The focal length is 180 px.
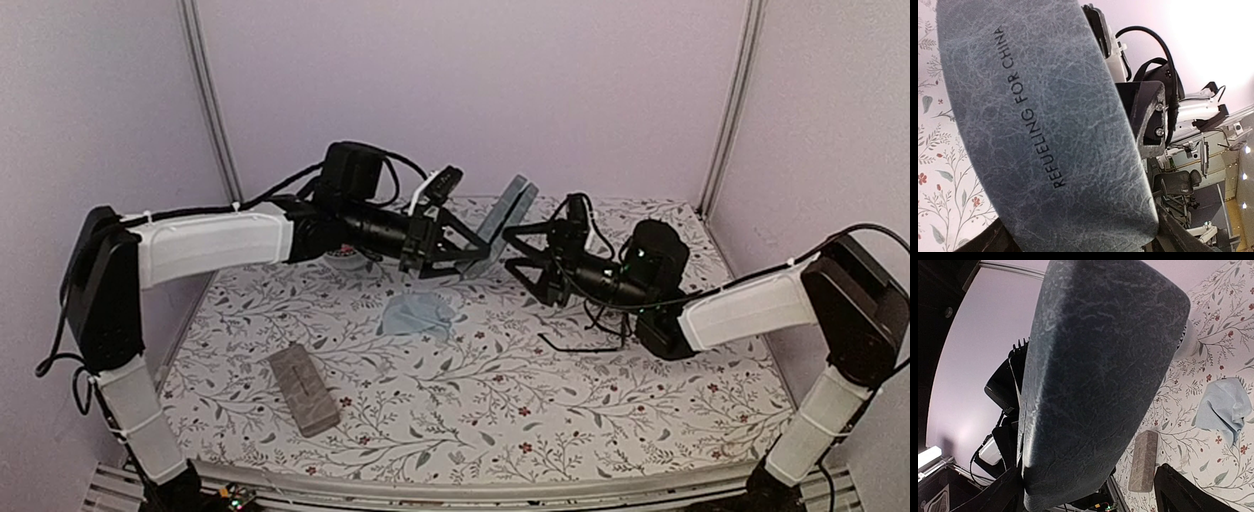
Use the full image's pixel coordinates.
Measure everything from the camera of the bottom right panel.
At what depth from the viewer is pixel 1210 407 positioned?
0.905ft

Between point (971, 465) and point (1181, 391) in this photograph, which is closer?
point (1181, 391)

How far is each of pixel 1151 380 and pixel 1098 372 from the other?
0.088ft

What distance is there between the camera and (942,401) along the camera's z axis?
685 millimetres

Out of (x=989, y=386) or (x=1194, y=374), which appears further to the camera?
(x=1194, y=374)

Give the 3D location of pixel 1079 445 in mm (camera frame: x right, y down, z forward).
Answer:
(-4, 28, 79)

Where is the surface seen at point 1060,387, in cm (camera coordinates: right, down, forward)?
(-0.9, 0.1, 6.1)

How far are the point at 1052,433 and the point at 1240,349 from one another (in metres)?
0.35

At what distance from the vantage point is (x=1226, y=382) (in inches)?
10.02

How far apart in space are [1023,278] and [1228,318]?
0.83 meters

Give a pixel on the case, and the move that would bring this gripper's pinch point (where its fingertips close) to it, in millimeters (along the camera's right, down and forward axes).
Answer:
[1091,375], offset (0, -56, -30)

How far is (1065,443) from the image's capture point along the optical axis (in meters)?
0.08

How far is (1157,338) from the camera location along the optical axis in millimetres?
65

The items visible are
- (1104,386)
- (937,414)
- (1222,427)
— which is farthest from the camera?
(937,414)

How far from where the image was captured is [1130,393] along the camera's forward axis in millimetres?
74

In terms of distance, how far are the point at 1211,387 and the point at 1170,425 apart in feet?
0.50

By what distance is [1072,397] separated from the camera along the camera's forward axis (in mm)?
65

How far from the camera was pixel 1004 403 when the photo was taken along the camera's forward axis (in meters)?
0.25
